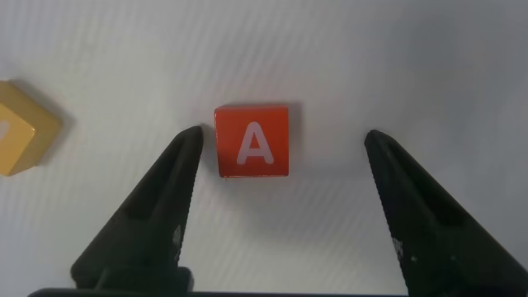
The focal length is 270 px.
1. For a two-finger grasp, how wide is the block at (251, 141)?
29 mm.
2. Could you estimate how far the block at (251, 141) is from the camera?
110 mm.
